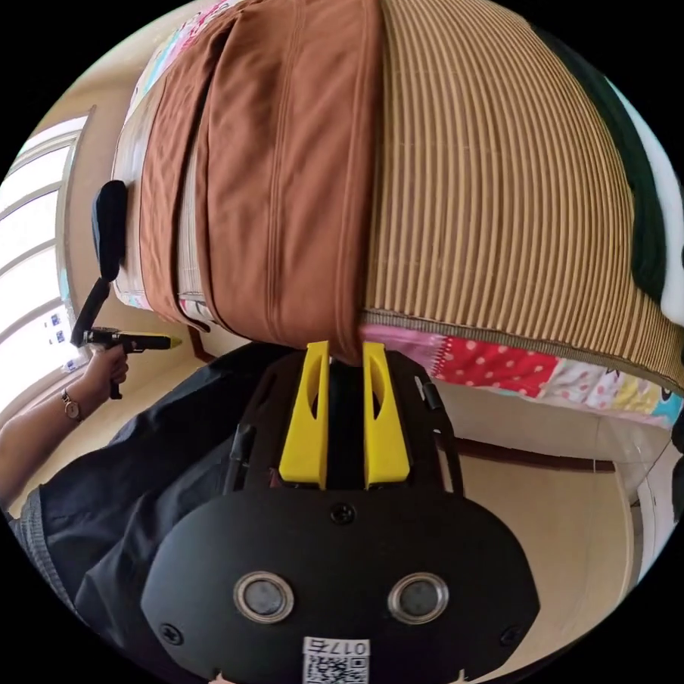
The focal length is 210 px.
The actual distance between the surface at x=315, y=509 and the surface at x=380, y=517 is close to 1.6 centimeters.
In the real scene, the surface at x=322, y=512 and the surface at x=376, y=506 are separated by 1.4 centimeters, point to point.
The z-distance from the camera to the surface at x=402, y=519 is 4.1 centimeters.
